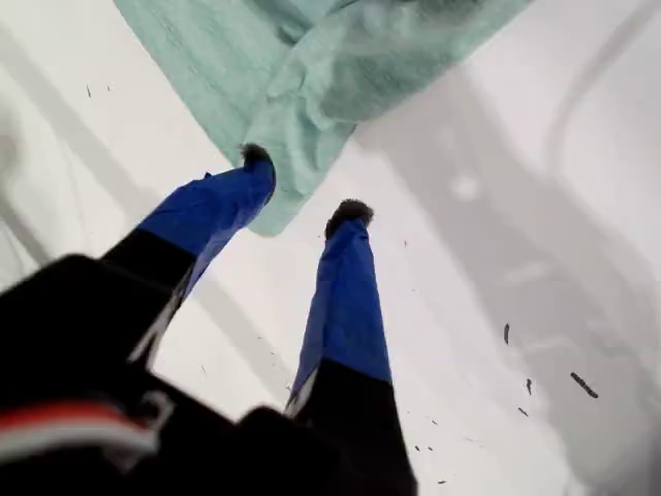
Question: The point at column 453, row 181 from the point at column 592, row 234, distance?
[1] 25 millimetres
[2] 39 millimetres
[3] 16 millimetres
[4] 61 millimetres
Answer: [4]

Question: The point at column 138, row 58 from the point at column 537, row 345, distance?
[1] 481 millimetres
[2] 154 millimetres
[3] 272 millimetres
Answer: [3]

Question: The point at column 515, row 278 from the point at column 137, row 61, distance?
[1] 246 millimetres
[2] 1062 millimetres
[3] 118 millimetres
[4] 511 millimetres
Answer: [1]

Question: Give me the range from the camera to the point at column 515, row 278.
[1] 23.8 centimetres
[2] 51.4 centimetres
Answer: [1]

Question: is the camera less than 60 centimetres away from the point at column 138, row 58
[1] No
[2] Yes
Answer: [2]

